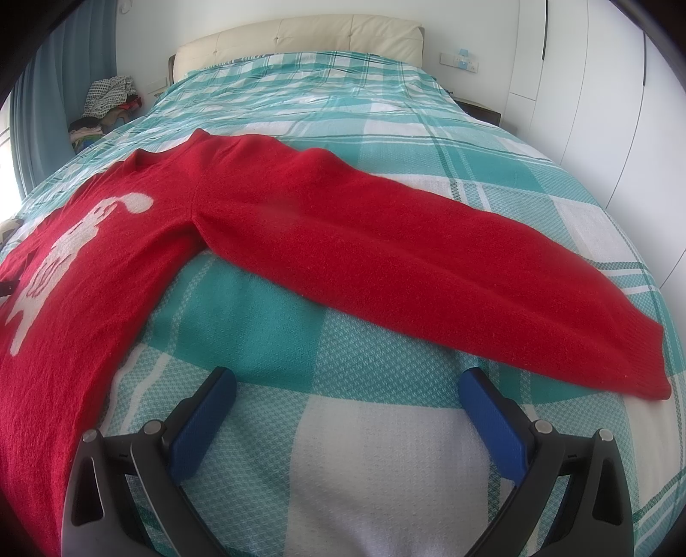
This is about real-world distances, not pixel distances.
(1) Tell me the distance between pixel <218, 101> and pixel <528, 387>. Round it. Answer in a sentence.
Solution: The distance of pixel <218, 101> from pixel <528, 387> is about 119 cm.
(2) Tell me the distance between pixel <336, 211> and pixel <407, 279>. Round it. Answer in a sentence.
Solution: The distance of pixel <336, 211> from pixel <407, 279> is about 7 cm.
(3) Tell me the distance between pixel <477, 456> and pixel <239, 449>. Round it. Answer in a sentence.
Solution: The distance of pixel <477, 456> from pixel <239, 449> is about 9 cm.
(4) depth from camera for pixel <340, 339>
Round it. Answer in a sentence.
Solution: Along the camera's viewing axis, pixel <340, 339> is 11 cm out.
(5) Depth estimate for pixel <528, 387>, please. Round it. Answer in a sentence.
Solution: Relative to the camera, pixel <528, 387> sits at a depth of 9 cm.
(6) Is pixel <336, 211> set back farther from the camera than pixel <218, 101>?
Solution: No.
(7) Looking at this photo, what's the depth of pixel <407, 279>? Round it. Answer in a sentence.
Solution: Relative to the camera, pixel <407, 279> sits at a depth of 12 cm.
